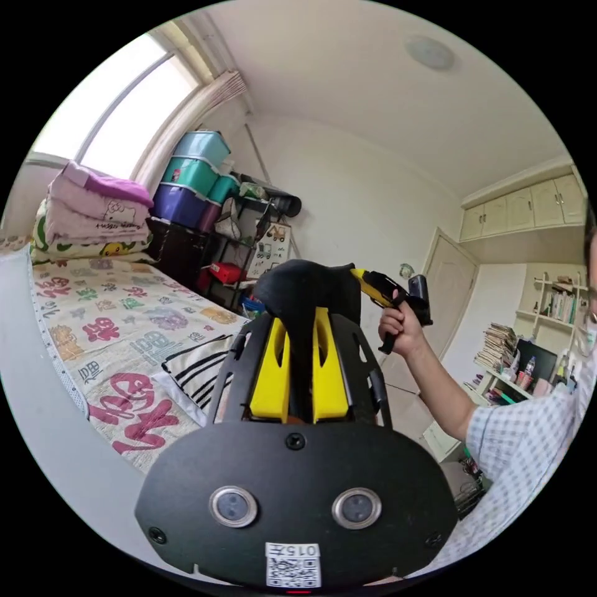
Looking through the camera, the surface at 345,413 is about 0.06 metres away.
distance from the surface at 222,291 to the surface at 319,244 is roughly 1.42 metres
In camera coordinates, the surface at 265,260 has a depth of 2.13 metres.
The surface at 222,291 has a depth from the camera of 2.06 metres.
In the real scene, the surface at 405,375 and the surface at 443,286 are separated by 1.62 metres, point to point.
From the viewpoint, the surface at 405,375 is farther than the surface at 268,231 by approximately 0.50 metres.
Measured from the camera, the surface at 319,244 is 2.27 metres away.
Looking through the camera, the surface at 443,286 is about 2.22 metres away.
